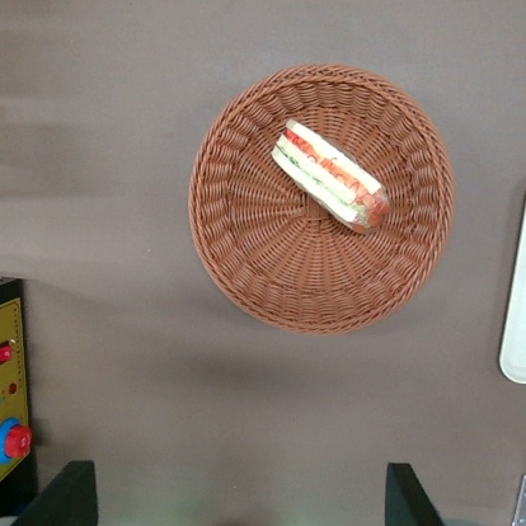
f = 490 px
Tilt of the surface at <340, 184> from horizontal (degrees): 40
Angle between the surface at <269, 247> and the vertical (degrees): 87
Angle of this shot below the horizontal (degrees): 79
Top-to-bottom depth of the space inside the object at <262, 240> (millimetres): 49
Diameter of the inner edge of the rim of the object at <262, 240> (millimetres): 276
